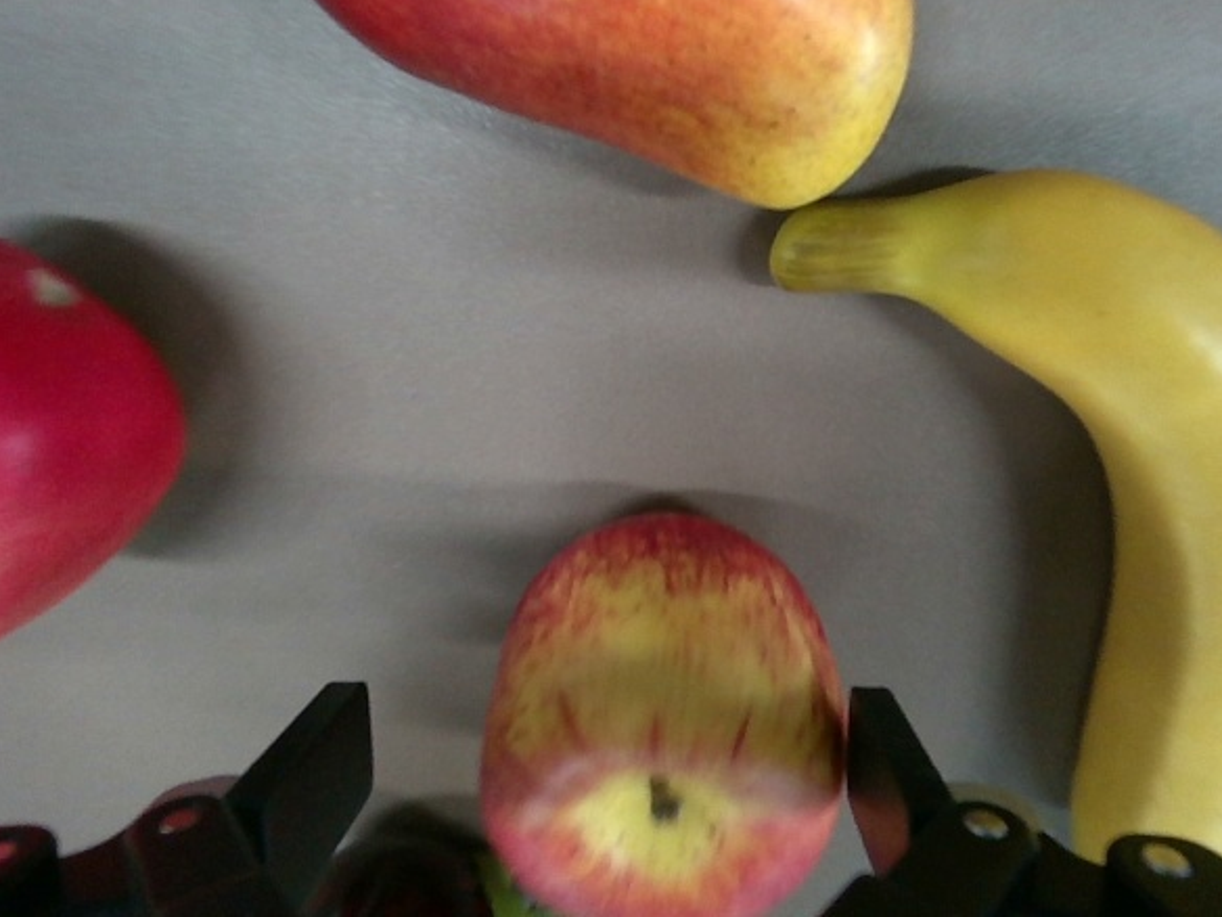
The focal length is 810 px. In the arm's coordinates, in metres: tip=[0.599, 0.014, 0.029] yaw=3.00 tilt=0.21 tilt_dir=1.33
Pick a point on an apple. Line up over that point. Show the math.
Apple: at (664, 719)
Where the gripper would land: (608, 730)
Offset right in the picture: about 0.012 m
Offset up in the picture: about 0.022 m
Picture right, in the arm's axes = (cos(yaw), sin(yaw)) = (cos(3.00), sin(3.00)) = (-0.990, 0.141)
Picture up, in the arm's axes = (-sin(yaw), cos(yaw)) = (-0.141, -0.990)
Move = offset right * picture right + offset up * picture up = 0.012 * (-0.990, 0.141) + 0.022 * (-0.141, -0.990) = (-0.015, -0.020) m
Goal = tip + move = (0.599, 0.014) + (-0.015, -0.020) = (0.584, -0.006) m
Length of the move = sqrt((-0.015)^2 + (-0.020)^2) = 0.025 m
Lined up before the move (within 0.02 m)? 0.025 >= 0.02, so no
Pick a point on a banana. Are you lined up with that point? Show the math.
Banana: at (1187, 520)
Where the gripper would land: (608, 730)
Offset right in the picture: about 0.109 m
Offset up in the picture: about 0.044 m
Picture right, in the arm's axes = (cos(yaw), sin(yaw)) = (cos(3.00), sin(3.00)) = (-0.990, 0.141)
Picture up, in the arm's axes = (-sin(yaw), cos(yaw)) = (-0.141, -0.990)
Move = offset right * picture right + offset up * picture up = 0.109 * (-0.990, 0.141) + 0.044 * (-0.141, -0.990) = (-0.114, -0.028) m
Goal = tip + move = (0.599, 0.014) + (-0.114, -0.028) = (0.485, -0.014) m
Length of the move = sqrt((-0.114)^2 + (-0.028)^2) = 0.117 m
Lined up (within 0.02 m)? 0.117 >= 0.02, so no
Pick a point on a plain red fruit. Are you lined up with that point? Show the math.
Plain red fruit: at (57, 457)
Where the gripper would land: (608, 730)
Offset right in the picture: about -0.087 m
Offset up in the picture: about 0.065 m
Picture right, in the arm's axes = (cos(yaw), sin(yaw)) = (cos(3.00), sin(3.00)) = (-0.990, 0.141)
Picture up, in the arm's axes = (-sin(yaw), cos(yaw)) = (-0.141, -0.990)
Move = offset right * picture right + offset up * picture up = -0.087 * (-0.990, 0.141) + 0.065 * (-0.141, -0.990) = (0.077, -0.077) m
Goal = tip + move = (0.599, 0.014) + (0.077, -0.077) = (0.676, -0.063) m
Length of the move = sqrt(0.077^2 + (-0.077)^2) = 0.109 m
Lined up (within 0.02 m)? 0.109 >= 0.02, so no
